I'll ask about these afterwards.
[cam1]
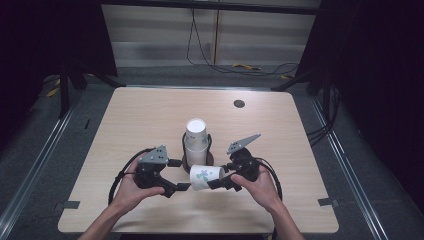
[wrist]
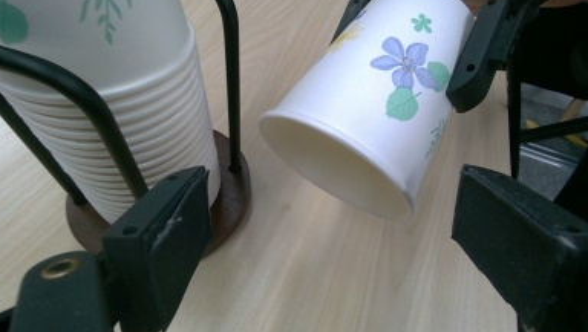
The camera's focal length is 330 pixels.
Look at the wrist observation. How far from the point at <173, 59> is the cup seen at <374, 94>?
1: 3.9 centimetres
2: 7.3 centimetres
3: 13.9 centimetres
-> 2
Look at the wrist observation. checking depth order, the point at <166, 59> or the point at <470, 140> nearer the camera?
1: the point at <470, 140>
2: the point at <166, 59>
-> 2
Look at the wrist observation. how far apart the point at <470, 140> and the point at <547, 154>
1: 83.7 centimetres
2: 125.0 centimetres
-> 2
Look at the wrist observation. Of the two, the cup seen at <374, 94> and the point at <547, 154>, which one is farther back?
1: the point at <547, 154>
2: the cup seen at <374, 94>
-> 1
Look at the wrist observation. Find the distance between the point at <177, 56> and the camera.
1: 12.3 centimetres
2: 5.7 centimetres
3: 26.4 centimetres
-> 1
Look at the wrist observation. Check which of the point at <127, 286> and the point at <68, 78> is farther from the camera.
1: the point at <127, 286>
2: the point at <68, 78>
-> 2
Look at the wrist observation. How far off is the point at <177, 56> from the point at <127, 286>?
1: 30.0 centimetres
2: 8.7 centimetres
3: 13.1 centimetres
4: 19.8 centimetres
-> 2
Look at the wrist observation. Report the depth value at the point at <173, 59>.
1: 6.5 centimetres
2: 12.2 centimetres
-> 2
